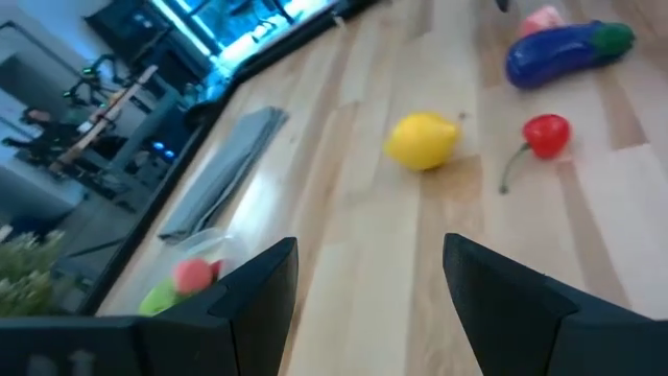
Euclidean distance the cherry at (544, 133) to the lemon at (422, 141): 7.8 cm
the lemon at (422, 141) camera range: 25.0 cm
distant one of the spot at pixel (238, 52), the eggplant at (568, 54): The spot at pixel (238, 52)
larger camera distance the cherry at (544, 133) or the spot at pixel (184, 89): The spot at pixel (184, 89)
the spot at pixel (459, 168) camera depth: 25.6 cm
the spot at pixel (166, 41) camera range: 369.3 cm
